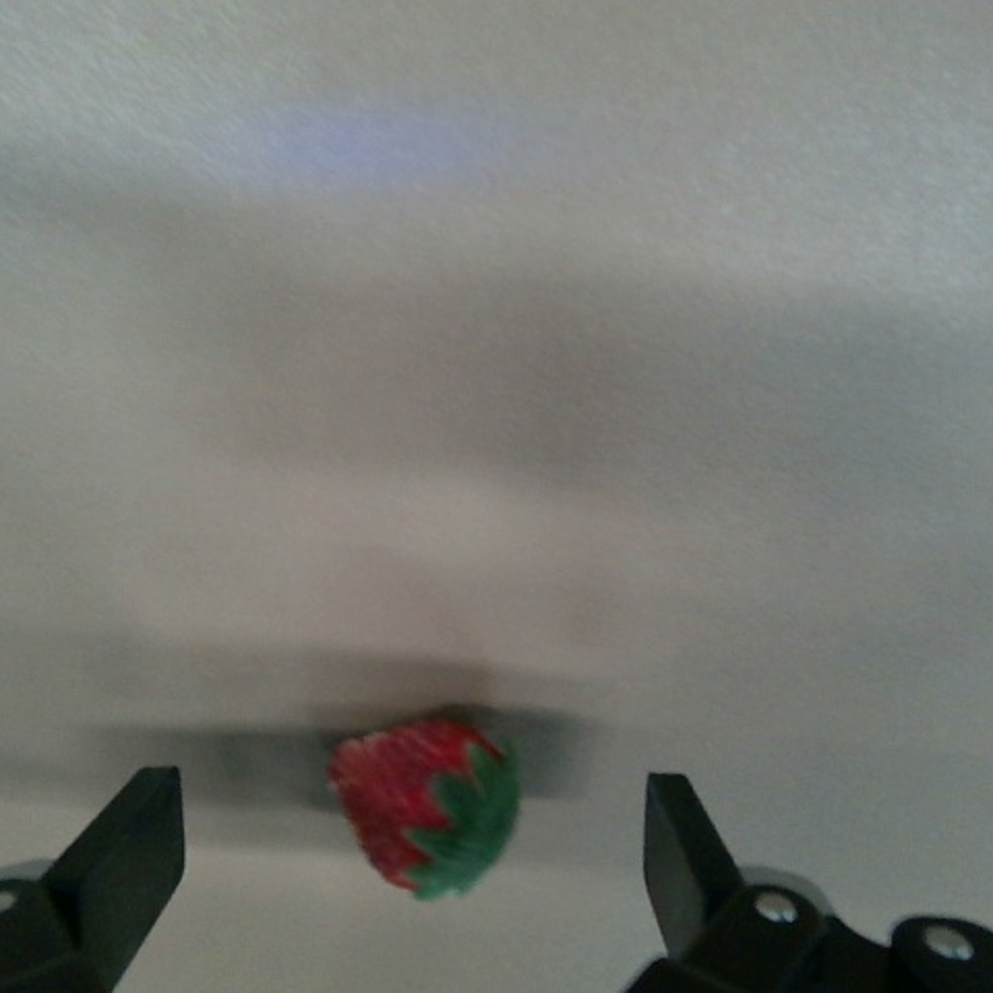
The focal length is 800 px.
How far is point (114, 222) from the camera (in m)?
0.125
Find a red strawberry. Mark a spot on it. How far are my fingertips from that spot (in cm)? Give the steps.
Where the fingertips would meet: at (422, 791), depth ≈ 16.4 cm
Red strawberry: at (431, 791), depth ≈ 13.9 cm
Forward = object depth − fingertip depth = 13.9 − 16.4 = -2.5 cm
Right of the fingertips ≈ 0.3 cm
Down from the fingertips ≈ -0.9 cm
Distance = √(forward² + right² + down²) = √((-2.5)² + 0.3² + (-0.9)²) = 2.7 cm
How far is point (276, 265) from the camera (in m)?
0.129
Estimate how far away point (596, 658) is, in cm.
15.6
